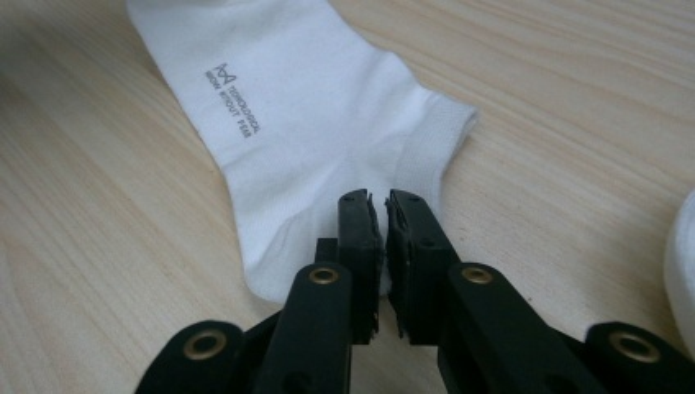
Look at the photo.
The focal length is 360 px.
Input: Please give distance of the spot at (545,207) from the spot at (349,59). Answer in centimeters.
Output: 9.2 centimeters
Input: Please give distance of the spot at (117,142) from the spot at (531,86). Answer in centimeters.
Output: 16.8 centimeters
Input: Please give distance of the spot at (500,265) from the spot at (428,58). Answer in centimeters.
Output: 9.1 centimeters
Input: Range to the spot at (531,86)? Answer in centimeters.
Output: 14.0 centimeters
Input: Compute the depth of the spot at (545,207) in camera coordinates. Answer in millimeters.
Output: 117 millimeters
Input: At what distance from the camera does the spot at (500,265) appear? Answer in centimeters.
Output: 10.9 centimeters
